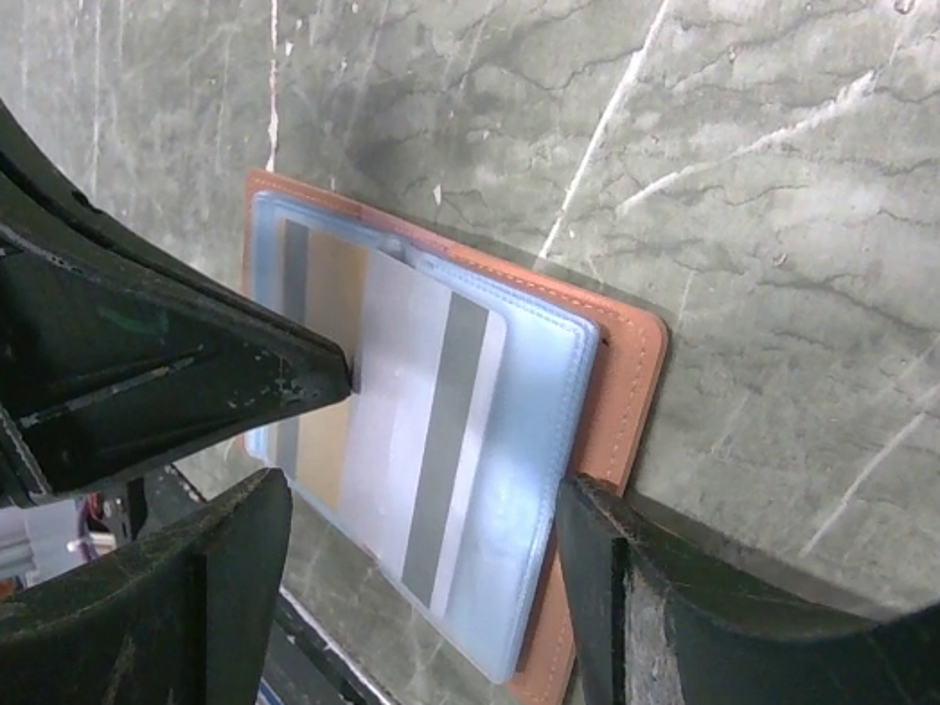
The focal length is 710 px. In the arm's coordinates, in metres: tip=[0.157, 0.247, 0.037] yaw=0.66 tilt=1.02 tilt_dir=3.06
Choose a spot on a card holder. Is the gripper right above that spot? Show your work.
Card holder: pixel (466, 556)
Going straight down, the gripper lands at: (502, 458)
Gap right in the image ≈ -0.012 m
Gap up in the image ≈ -0.030 m
Image right, in the arm's axes = (cos(yaw), sin(yaw)) = (cos(0.66), sin(0.66)) = (0.790, 0.613)
Image up, in the arm's axes = (-sin(yaw), cos(yaw)) = (-0.613, 0.790)
Move = gap right * image right + gap up * image up = -0.012 * (0.790, 0.613) + (-0.030) * (-0.613, 0.790) = (0.009, -0.031) m
Target = tip + move = (0.157, 0.247) + (0.009, -0.031) = (0.166, 0.216) m
Length of the move = sqrt(0.009^2 + (-0.031)^2) = 0.032 m
Lined up (within 0.02 m)? 0.032 >= 0.02, so no
